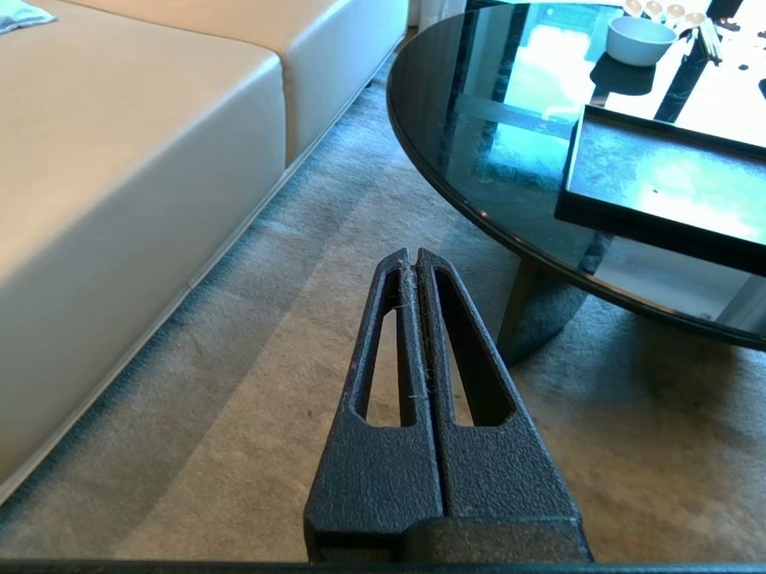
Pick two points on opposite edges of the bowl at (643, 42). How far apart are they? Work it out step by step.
Real size ≈ 10.4 cm
Edges: (607, 35), (668, 48)
Apparent size = sqrt((668 - 607)^2 + (48 - 35)^2) = 62 px
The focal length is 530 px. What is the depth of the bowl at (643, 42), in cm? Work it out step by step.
Depth = focal length * real size / apparent size = 530 * 10.4 / 62 = 88.9 cm
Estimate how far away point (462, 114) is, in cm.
77.6
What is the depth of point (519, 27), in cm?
103.2
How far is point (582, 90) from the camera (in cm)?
85.3
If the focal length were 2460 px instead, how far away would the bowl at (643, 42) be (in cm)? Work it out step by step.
Depth = focal length * real size / apparent size = 2460 * 10.4 / 62 = 412.6 cm
